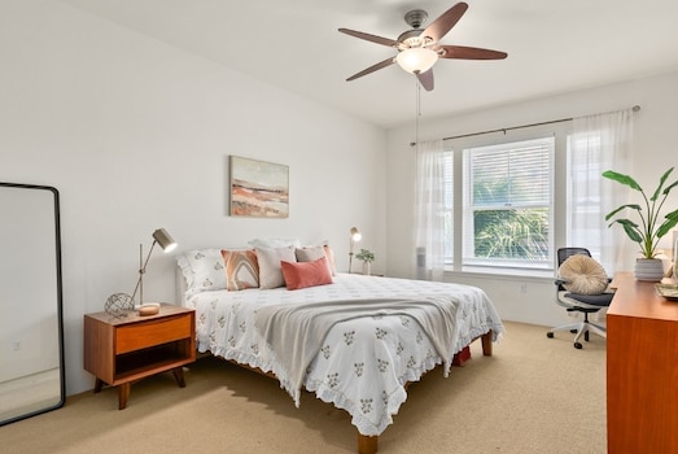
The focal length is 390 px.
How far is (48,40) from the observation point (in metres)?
2.79

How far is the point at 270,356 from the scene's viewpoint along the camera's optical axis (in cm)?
258

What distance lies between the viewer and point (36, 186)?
2708 mm

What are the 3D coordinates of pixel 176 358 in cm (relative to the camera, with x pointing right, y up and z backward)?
(-120, -98, -300)

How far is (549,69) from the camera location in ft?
12.1

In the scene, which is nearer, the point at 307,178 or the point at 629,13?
the point at 629,13

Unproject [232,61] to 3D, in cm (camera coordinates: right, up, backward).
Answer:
(-96, 151, -370)

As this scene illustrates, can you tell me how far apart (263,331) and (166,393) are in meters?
0.94

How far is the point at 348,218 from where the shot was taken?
5.23 metres

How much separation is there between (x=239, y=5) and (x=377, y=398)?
2693mm

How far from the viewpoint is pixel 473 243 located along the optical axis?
5.12 m

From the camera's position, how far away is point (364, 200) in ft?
18.2

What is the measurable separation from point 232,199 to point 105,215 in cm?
110

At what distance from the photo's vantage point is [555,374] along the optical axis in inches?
119

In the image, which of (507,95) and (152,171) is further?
(507,95)

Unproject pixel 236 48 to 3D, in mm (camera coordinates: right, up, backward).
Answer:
(-863, 1518, -3443)

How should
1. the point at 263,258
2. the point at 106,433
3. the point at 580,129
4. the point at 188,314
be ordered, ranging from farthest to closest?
1. the point at 580,129
2. the point at 263,258
3. the point at 188,314
4. the point at 106,433

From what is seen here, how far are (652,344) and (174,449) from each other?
2.31 meters

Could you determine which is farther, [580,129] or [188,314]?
[580,129]

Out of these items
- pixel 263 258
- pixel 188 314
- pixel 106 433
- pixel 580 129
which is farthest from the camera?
pixel 580 129

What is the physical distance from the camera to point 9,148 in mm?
2621

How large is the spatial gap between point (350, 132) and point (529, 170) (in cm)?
231

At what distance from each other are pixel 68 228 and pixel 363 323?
2.17m
